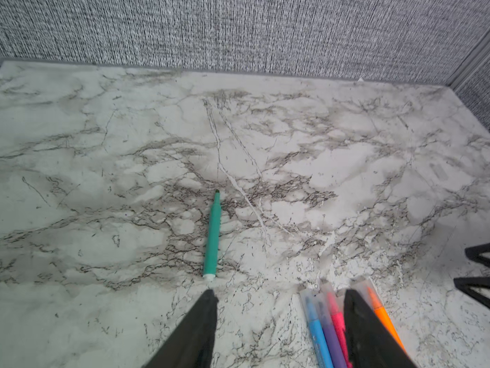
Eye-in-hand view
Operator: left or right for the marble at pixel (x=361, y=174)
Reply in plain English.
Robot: From the hand's current position, the marble at pixel (x=361, y=174) is to the right.
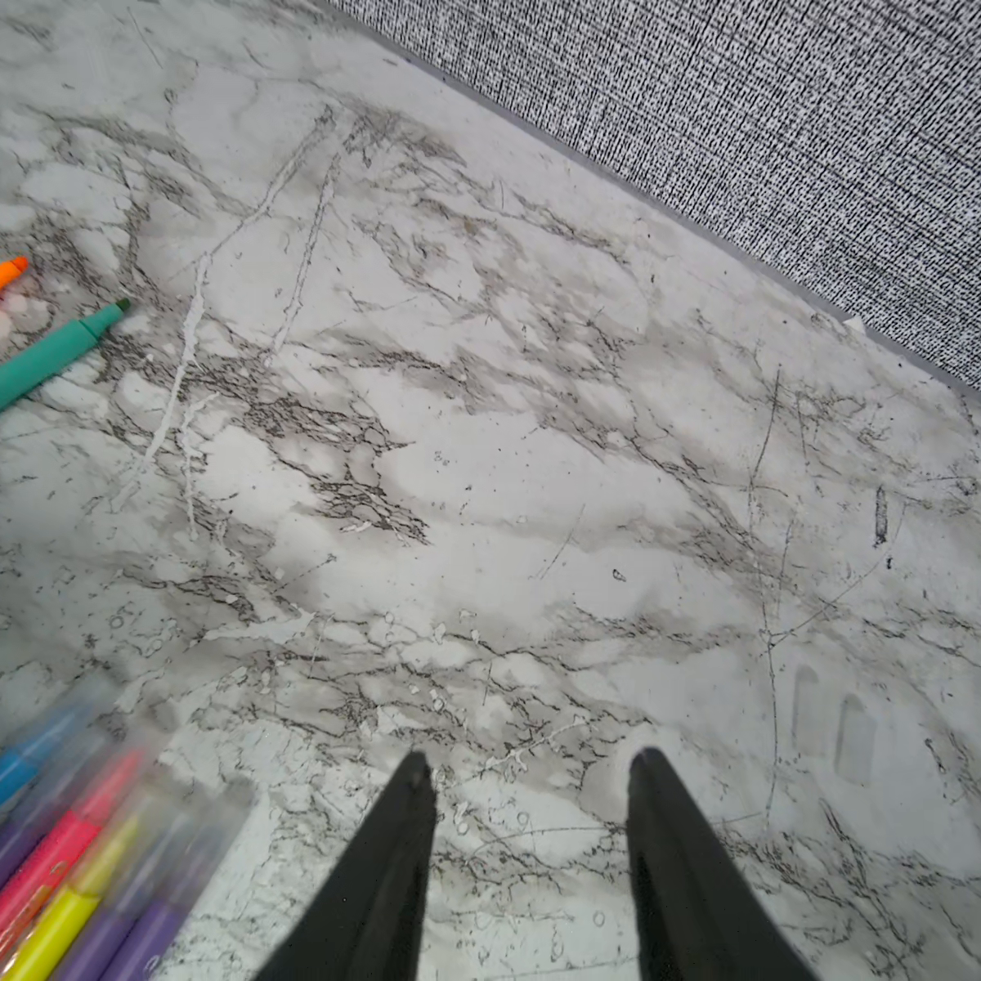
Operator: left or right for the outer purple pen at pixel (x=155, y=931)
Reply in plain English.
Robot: From the hand's current position, the outer purple pen at pixel (x=155, y=931) is to the left.
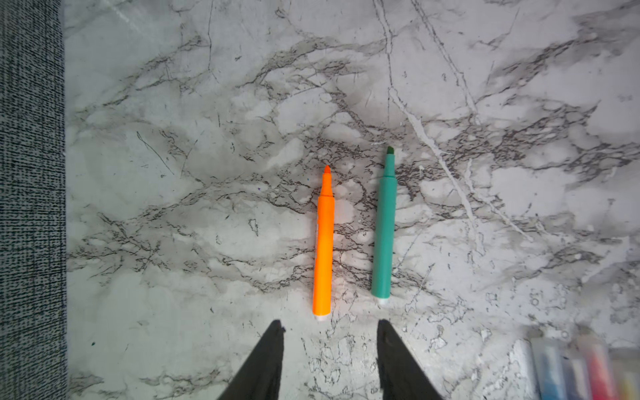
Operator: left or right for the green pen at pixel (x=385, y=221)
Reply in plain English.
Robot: From the hand's current position, the green pen at pixel (x=385, y=221) is to the right.
